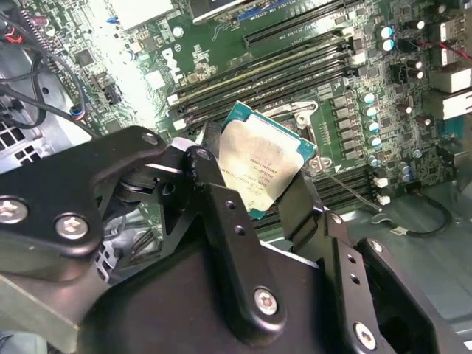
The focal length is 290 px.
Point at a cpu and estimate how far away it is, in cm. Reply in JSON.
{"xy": [262, 168], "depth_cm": 14.4}
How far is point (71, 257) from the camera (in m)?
0.06
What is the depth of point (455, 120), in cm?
24.7
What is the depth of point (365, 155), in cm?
27.4
